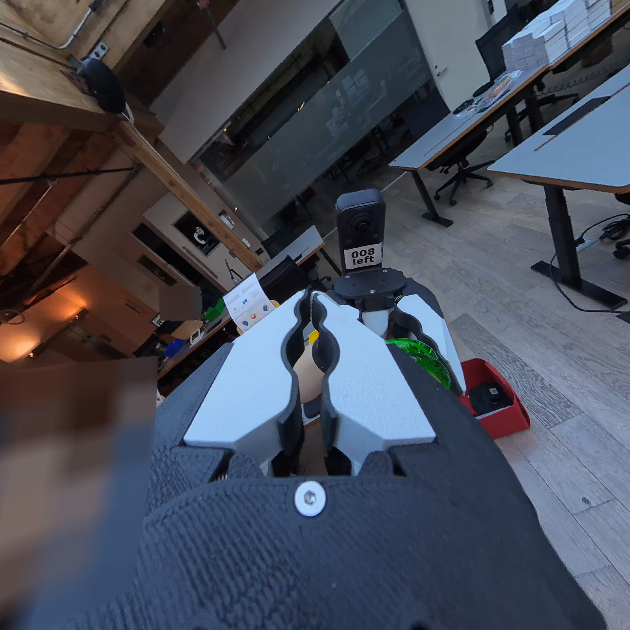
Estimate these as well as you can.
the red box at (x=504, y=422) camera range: 1.3 m
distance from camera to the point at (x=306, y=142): 4.3 m
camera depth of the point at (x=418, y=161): 2.5 m
